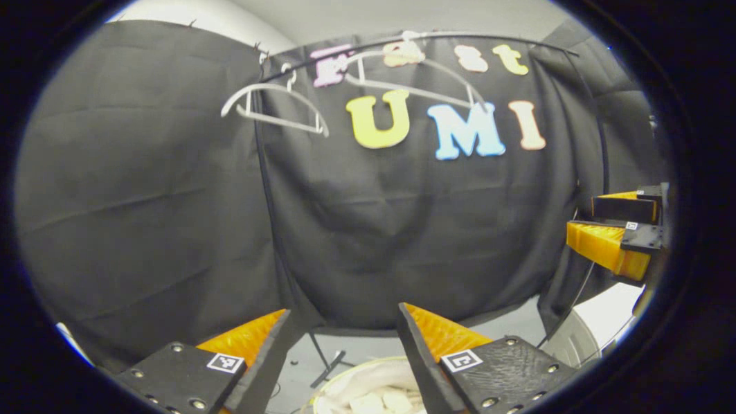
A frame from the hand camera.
> Could you estimate how far the spot at [361, 297] is from the camera?
a: 59 cm
b: 109 cm
c: 201 cm
b
> Estimate the camera's range to the spot at [473, 263].
a: 213 cm
b: 92 cm
c: 140 cm
b
> Roughly how far is the spot at [471, 231] from the spot at [473, 263] in the actual scene?
a: 28 cm
b: 43 cm
c: 17 cm
c
> How far from the camera would you say the spot at [404, 105] is?
a: 94 cm
b: 59 cm
a
> Depth estimate for the spot at [322, 92], please.
a: 101 cm
b: 143 cm
c: 202 cm
d: 285 cm
a
> Tell me the distance between the camera and the spot at [242, 81].
a: 51 cm
b: 29 cm
c: 16 cm
d: 91 cm
d
> Estimate the camera's range to the spot at [379, 329].
a: 223 cm
b: 114 cm
b
> Depth of the spot at [471, 231] from the viewer?
a: 194 cm
b: 92 cm
b
